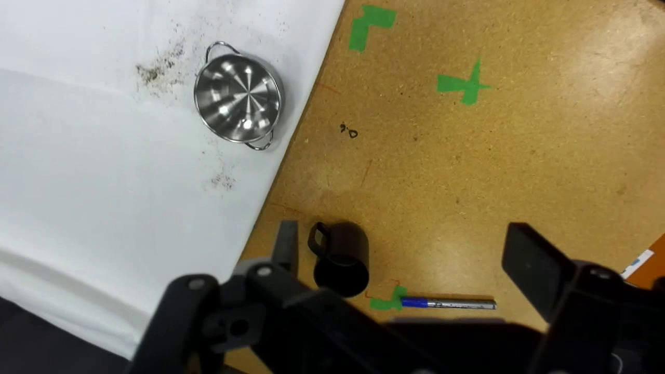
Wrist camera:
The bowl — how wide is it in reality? 11.6 centimeters.
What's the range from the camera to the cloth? 61.7 centimeters.
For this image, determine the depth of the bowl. 52.0 centimeters.
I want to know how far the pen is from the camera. 67.8 centimeters.
